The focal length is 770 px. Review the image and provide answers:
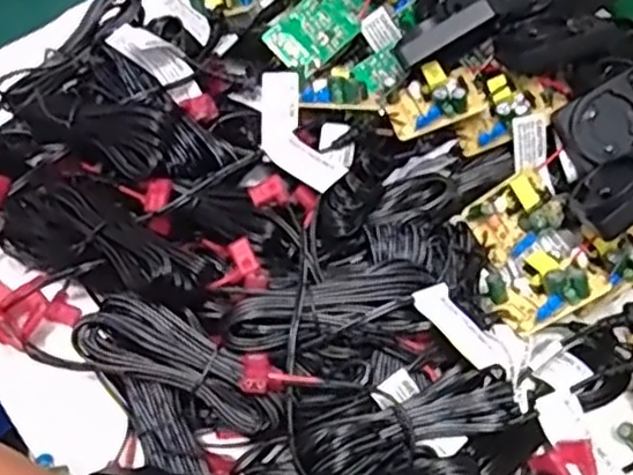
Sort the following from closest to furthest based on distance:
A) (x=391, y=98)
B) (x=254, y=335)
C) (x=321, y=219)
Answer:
(x=254, y=335), (x=321, y=219), (x=391, y=98)

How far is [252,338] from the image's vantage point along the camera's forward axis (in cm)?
33.3

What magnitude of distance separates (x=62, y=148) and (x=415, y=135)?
18.2 centimetres

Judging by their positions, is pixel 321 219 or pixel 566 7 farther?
pixel 566 7

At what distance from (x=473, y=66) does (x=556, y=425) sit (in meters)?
0.206

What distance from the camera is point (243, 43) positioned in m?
0.453

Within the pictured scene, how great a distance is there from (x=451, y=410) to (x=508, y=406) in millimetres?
26

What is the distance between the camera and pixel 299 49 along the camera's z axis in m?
0.445

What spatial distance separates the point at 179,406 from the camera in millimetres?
341

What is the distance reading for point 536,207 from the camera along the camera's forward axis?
385mm

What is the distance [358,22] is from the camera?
17.91 inches

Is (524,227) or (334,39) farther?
(334,39)

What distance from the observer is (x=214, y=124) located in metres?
0.408

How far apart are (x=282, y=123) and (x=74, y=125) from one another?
10.2 centimetres

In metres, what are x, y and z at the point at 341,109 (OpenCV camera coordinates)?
(0.013, -0.069, 0.413)

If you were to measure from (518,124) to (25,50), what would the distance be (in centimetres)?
31.4

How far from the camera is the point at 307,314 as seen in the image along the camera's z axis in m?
0.336

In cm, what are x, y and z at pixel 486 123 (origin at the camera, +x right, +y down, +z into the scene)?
(9.3, -6.2, 41.6)

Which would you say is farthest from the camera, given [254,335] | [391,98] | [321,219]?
[391,98]

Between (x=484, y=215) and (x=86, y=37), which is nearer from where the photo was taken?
(x=484, y=215)

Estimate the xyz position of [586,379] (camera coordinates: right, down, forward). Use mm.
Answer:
(124, 65, 348)

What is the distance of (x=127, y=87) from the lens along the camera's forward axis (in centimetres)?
41.7

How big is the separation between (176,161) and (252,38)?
110mm
